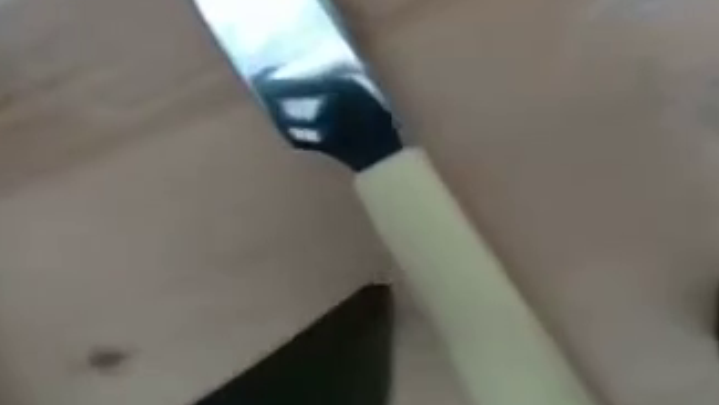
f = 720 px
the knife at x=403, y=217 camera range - 0.098 m
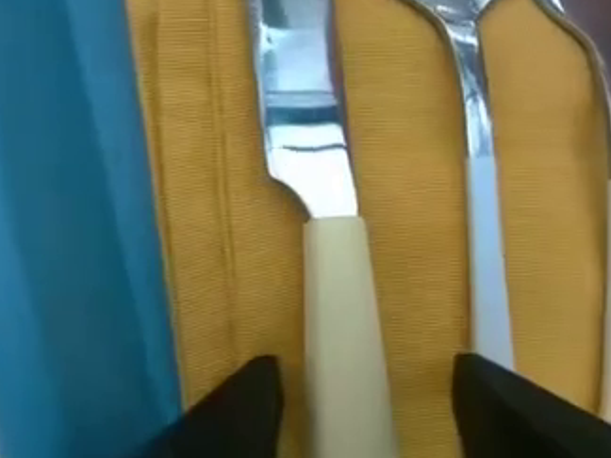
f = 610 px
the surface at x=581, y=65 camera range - 0.124 m
